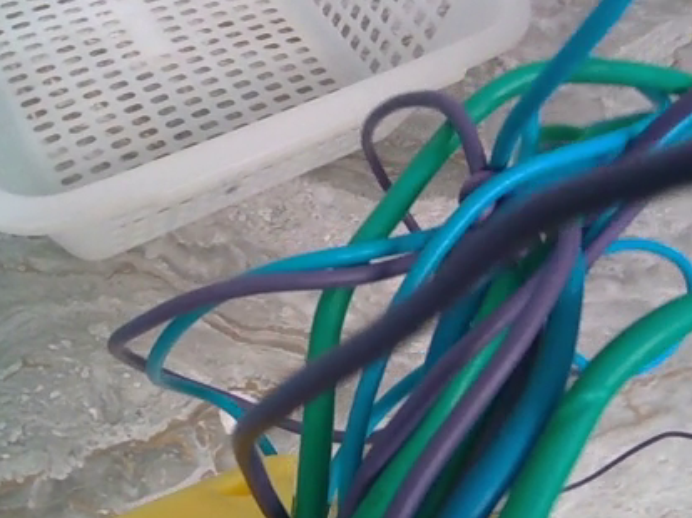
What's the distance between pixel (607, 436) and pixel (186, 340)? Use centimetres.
20.5 centimeters
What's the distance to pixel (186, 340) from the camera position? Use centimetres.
30.5 centimeters
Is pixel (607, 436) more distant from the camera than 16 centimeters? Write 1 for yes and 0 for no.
1
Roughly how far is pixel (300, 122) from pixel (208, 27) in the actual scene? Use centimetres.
18.6 centimeters
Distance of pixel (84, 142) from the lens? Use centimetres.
34.0 centimeters
